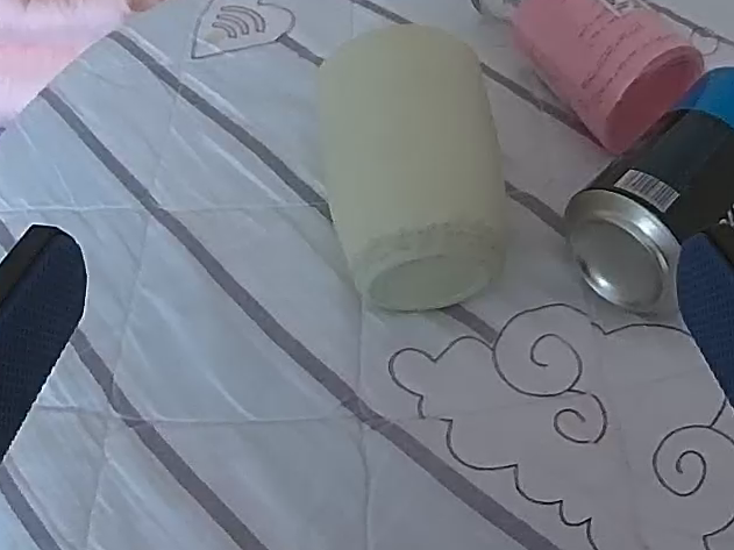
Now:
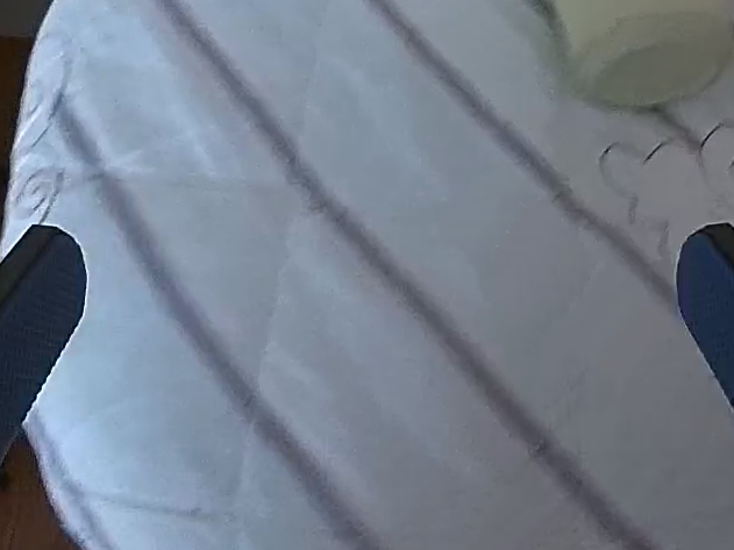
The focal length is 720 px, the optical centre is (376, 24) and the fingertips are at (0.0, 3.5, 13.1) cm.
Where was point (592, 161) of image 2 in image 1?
[381, 366]
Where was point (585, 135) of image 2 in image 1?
[374, 343]
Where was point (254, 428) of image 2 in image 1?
out of view
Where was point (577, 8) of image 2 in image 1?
[342, 231]
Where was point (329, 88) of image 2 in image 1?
[144, 321]
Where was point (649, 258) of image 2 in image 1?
[435, 450]
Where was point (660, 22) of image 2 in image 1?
[415, 238]
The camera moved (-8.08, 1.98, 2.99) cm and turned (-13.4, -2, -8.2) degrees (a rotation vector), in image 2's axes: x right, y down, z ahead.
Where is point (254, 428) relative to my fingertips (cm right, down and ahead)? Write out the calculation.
In image 1: out of view, so can't triangulate
Estimated depth: about 17.8 cm
Right of the camera: about -3.4 cm
Down from the camera: about 11.4 cm
From the fingertips = (right, down, depth) - fingertips = (-3.4, 11.4, 17.8) - (0.0, 3.5, 13.1) = (-3.4, 7.9, 4.7) cm
Between the fingers? no
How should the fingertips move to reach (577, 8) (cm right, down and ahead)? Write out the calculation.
In image 1: (342, 231)
Lens distortion: small
Without the rotation = (342, 231) rotated by (13.4, 2, 8.2) degrees = (352, 53)
Parallax in x = 352 - 577 = -225 px
Pixels from centre = 352 - 376 = -24 px
Depth = (focal length * move right - pixels from centre * move ahead) / parallax = (720 * (-8.08) - (-24) * 2.99) / (-225) = (-5817.6 - (-71.76)) / (-225) = -5745.84 / (-225) = 25.5 cm
Right of the camera: about 7.4 cm
Down from the camera: about -0.6 cm
From the fingertips = (right, down, depth) - fingertips = (7.4, -0.6, 25.5) - (0.0, 3.5, 13.1) = (7.4, -4.1, 12.4) cm
Between the fingers? no
